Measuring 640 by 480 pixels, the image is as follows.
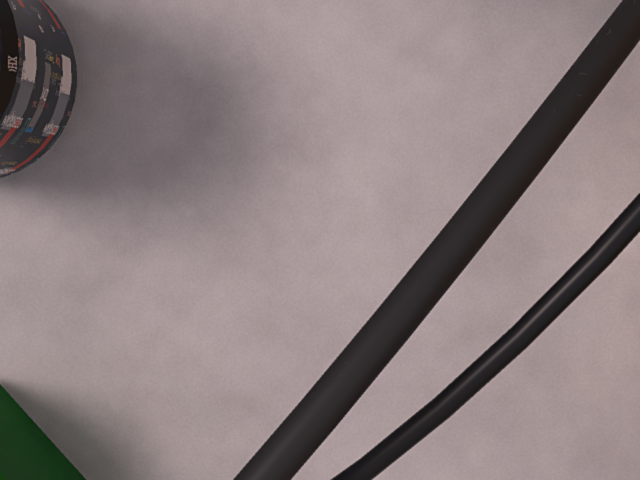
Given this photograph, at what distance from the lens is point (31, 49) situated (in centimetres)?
38.7

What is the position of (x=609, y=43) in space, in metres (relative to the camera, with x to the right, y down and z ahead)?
(0.076, -0.052, 0.300)

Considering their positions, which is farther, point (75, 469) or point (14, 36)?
point (75, 469)

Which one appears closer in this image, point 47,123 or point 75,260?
point 47,123

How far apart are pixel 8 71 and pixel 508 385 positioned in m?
0.236

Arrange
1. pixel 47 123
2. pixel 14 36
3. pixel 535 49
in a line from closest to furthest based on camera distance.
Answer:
pixel 14 36 < pixel 47 123 < pixel 535 49

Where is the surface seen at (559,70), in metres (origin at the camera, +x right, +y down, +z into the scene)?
(0.098, -0.069, 0.465)

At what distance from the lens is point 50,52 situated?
1.361 feet

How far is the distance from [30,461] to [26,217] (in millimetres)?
100

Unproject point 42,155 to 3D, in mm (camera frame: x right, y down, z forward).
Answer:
(-114, -35, 467)

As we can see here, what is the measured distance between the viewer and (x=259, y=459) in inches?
10.42

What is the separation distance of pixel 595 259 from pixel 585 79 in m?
0.061

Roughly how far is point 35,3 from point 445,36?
16.2 cm

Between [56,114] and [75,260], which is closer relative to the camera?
[56,114]

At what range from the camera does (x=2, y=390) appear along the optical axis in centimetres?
46.7

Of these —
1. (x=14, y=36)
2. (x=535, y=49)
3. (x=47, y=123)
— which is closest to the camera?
(x=14, y=36)

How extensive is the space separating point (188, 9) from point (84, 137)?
0.067 metres

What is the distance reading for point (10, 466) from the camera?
41.7 cm

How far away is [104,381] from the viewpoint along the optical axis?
0.472 metres

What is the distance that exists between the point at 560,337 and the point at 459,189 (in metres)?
0.074

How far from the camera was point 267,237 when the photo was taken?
0.469 metres

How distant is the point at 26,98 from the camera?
390 millimetres

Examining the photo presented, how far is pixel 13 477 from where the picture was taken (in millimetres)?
413
